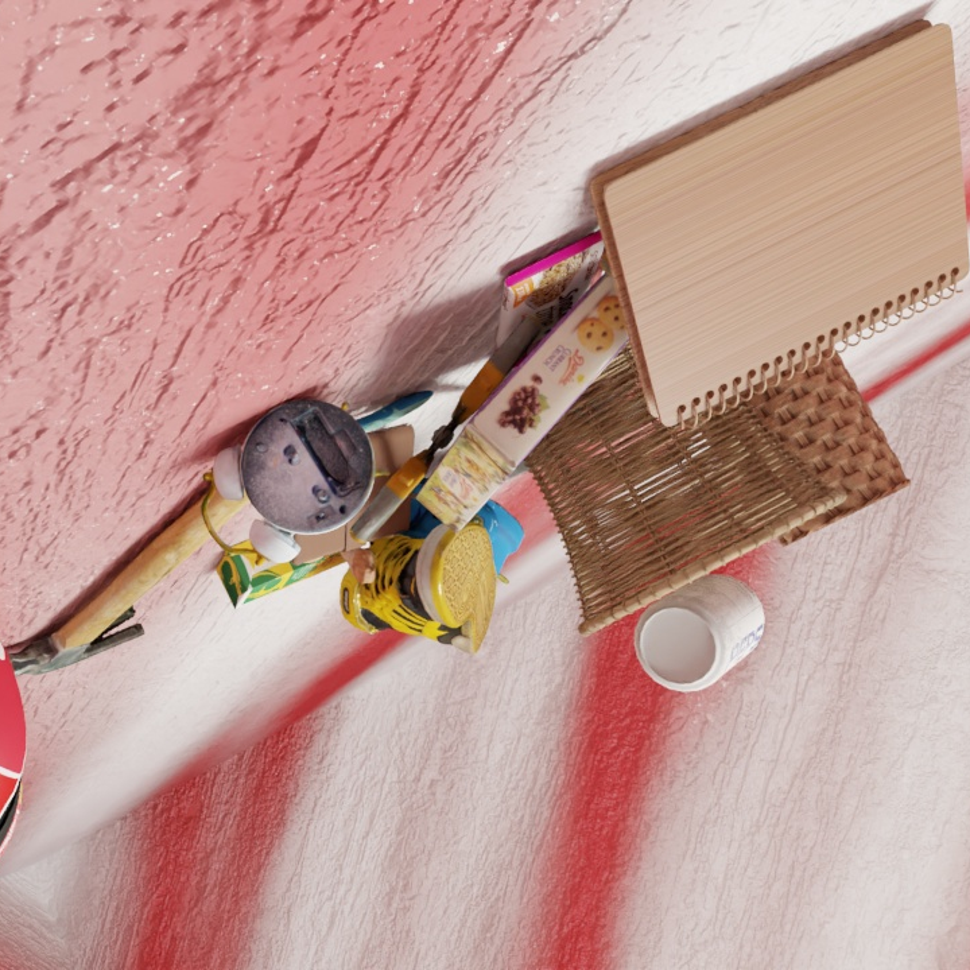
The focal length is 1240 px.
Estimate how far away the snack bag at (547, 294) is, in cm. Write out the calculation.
Opposite edges: (602, 241), (491, 357)
Actual size ≈ 10.5 cm
Size in the image = √((602 - 491)² + (357 - 241)²) = 161 px
Depth = focal length · actual size / size in the image = 1240 · 10.5 / 161 = 80.9 cm
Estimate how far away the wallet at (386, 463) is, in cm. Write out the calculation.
Opposite edges: (406, 424), (313, 559)
Actual size ≈ 12.2 cm
Size in the image = √((406 - 313)² + (559 - 424)²) = 164 px
Depth = focal length · actual size / size in the image = 1240 · 12.2 / 164 = 92.2 cm
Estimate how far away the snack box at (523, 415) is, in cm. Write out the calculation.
Opposite edges: (621, 301), (429, 511)
Actual size ≈ 18.3 cm
Size in the image = √((621 - 429)² + (511 - 301)²) = 285 px
Depth = focal length · actual size / size in the image = 1240 · 18.3 / 285 = 79.6 cm
